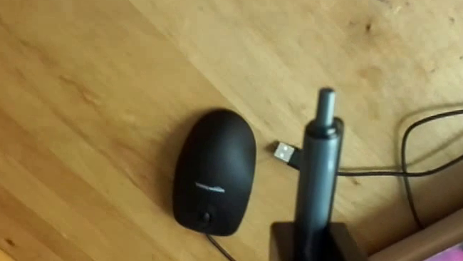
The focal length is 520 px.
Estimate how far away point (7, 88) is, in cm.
40.8
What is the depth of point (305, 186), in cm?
16.1
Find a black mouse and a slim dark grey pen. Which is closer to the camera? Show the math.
Black mouse: at (216, 162), depth ≈ 38.0 cm
Slim dark grey pen: at (324, 131), depth ≈ 15.1 cm
Compare the depths: 15.1 < 38.0
Closer to the camera: slim dark grey pen
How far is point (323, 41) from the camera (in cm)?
34.8
